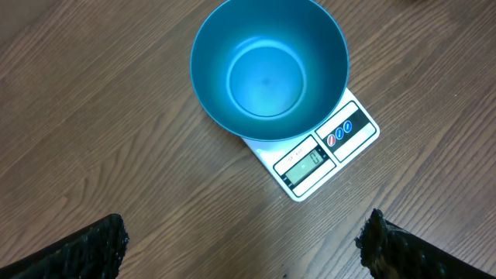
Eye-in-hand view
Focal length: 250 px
To reach the bright blue bowl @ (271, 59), how far do I go left or right, up or down, forward or back?
A. 3.0cm to the left, 2.2cm up, 27.0cm forward
B. 3.0cm to the right, 2.2cm down, 27.0cm forward
C. 3.0cm to the left, 2.2cm down, 27.0cm forward
D. 3.0cm to the right, 2.2cm up, 27.0cm forward
D
Find: distance between gripper tips and the scale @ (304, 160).
A. 14.3cm
B. 76.4cm
C. 43.7cm
D. 25.0cm
D
